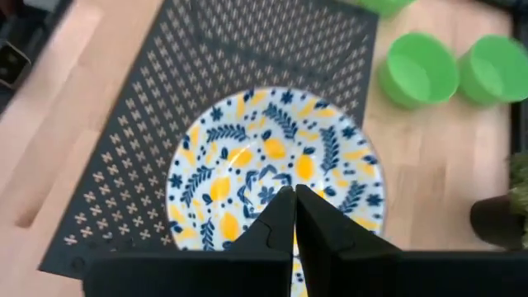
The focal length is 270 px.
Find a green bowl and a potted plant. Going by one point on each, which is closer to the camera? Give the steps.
Green bowl: pixel (418, 73), depth ≈ 45.6 cm
Potted plant: pixel (499, 213), depth ≈ 35.3 cm
Compare the depths: 35.3 < 45.6
Closer: potted plant
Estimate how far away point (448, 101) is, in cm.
45.7
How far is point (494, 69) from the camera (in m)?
0.481
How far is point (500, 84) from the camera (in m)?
0.470
